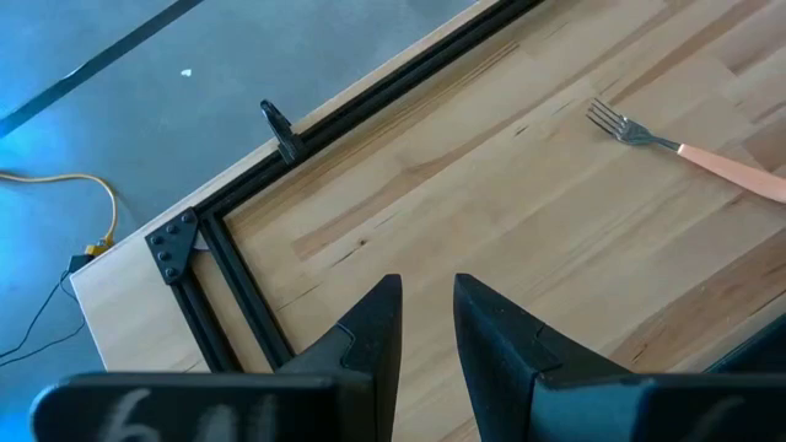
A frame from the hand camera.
If the image were rotated 180 degrees in its own plane, which side of the black frame rail near <170, 241> would the fork near <631, 134> be on, right or left?
left
Which way would a fan aimed from the fork near <631, 134> at the black frame rail near <170, 241> push the air, left or right as seen by the camera?
left
